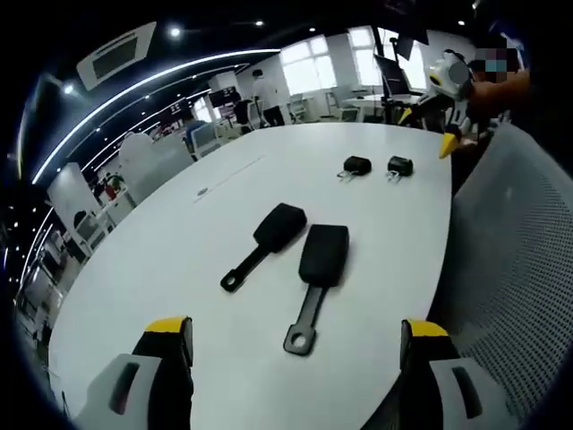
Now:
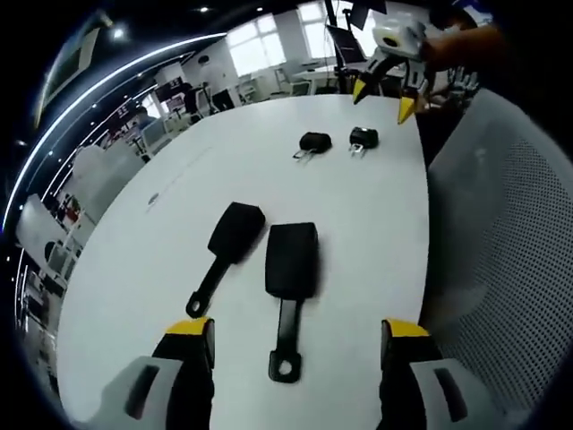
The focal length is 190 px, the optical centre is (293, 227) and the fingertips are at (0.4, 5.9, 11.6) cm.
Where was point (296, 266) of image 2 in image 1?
[328, 256]
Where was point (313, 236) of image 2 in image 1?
[345, 237]
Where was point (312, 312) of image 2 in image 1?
[333, 298]
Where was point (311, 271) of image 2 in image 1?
[338, 266]
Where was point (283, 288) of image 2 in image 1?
[314, 273]
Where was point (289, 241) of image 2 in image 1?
[324, 238]
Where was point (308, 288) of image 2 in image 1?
[334, 277]
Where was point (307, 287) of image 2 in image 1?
[334, 275]
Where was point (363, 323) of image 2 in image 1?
[378, 314]
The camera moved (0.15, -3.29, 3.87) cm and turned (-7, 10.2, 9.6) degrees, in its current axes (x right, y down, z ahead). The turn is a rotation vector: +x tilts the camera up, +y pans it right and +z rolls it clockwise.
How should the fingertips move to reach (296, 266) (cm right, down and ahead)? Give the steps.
Same point in image 1: (328, 256)
Lens distortion: small
Corrected for the turn = (328, 256) rotated by (7, -10.2, -9.6) degrees = (296, 229)
Shift in y = 229 - 266 = -37 px
Pixels from centre = 229 - 227 = 2 px
Depth = (focal length * move down - pixels from centre * move ahead) / shift = (190 * (-3.29) - 2 * 3.87) / (-37) = (-625.1 - 7.74) / (-37) = -632.84 / (-37) = 17.1 cm
Right of the camera = (x - centre x) * depth / focal length = (296 - 293) * 17.1 / 190 = 0.3 cm
Down from the camera = (y - centre y) * depth / focal length = (266 - 227) * 17.1 / 190 = 3.5 cm
From the fingertips = (right, down, depth) - fingertips = (0.3, 3.5, 17.1) - (0.4, 5.9, 11.6) = (-0.1, -2.4, 5.5) cm
Between the fingers? no
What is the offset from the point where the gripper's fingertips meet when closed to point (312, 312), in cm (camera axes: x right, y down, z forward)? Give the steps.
Same point in image 1: (333, 298)
Lens distortion: small
Corrected for the turn = (333, 298) rotated by (7, -10.2, -9.6) degrees = (307, 267)
Shift in y = 267 - 312 = -45 px
Pixels from centre = 267 - 227 = 40 px
Depth = (focal length * move down - pixels from centre * move ahead) / shift = (190 * (-3.29) - 40 * 3.87) / (-45) = (-625.1 - 154.8) / (-45) = -779.9 / (-45) = 17.3 cm
Right of the camera: about 1.8 cm
Down from the camera: about 8.3 cm
From the fingertips = (right, down, depth) - fingertips = (1.8, 8.3, 17.3) - (0.4, 5.9, 11.6) = (1.4, 2.4, 5.7) cm
Between the fingers? no
